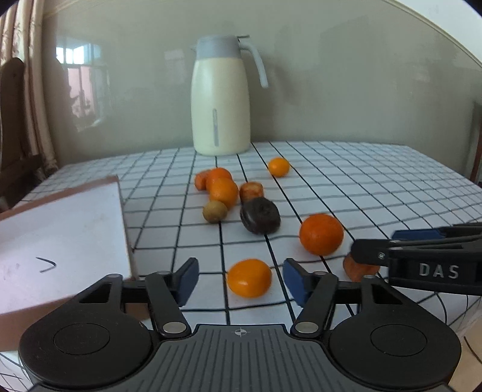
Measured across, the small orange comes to three centimetres.
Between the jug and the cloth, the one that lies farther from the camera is the jug.
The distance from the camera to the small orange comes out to sixteen centimetres.
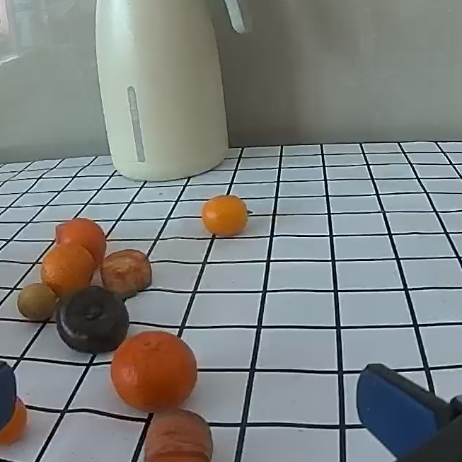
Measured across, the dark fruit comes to four centimetres.
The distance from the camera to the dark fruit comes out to thirty centimetres.
